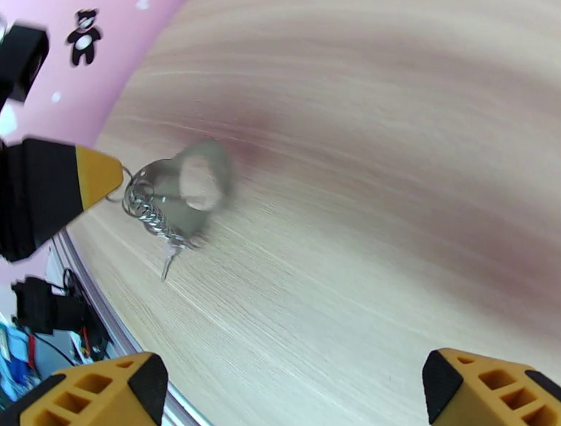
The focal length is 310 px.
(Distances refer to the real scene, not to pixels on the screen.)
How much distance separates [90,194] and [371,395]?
0.745ft

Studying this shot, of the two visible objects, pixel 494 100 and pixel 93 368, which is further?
pixel 494 100

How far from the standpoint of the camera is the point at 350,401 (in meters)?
0.194

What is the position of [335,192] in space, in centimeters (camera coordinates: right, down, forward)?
(4.5, -1.7, 24.9)

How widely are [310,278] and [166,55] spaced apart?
509 millimetres

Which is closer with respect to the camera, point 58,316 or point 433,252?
point 433,252

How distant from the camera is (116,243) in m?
0.396

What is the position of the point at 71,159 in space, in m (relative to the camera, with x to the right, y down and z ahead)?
(-0.109, -0.029, 0.127)

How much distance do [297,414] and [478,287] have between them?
173 mm

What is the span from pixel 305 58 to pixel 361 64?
7.1cm

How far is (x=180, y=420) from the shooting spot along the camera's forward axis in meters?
0.263

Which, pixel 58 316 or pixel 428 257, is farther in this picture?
pixel 58 316

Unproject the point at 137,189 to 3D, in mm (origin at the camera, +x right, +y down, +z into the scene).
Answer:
(-102, -18, 201)

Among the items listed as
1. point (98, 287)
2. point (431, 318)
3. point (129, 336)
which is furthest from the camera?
point (98, 287)

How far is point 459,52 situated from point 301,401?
1.136ft

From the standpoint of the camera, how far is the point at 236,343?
256mm

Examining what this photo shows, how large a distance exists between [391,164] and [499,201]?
9.3 cm

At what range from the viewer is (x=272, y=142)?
0.974 feet

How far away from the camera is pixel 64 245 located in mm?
516

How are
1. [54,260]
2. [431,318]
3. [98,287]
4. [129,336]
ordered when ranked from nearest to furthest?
[431,318] < [129,336] < [98,287] < [54,260]

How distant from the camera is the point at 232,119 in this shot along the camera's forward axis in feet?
1.105

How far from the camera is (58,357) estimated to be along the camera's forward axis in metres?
0.448

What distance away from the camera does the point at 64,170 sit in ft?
0.408
